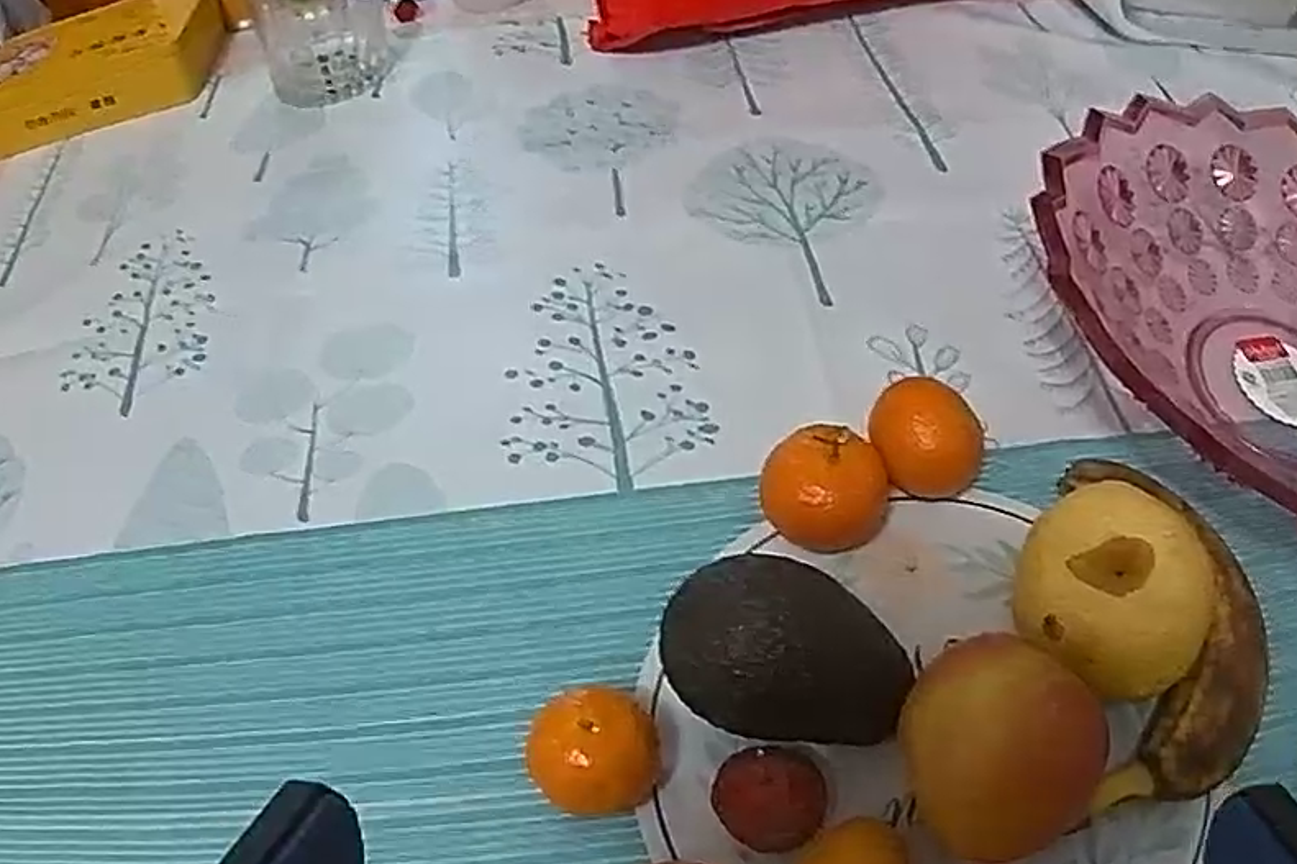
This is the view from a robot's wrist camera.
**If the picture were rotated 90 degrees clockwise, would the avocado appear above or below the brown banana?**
above

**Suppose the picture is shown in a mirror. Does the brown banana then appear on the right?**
no

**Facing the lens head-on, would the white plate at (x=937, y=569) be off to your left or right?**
left

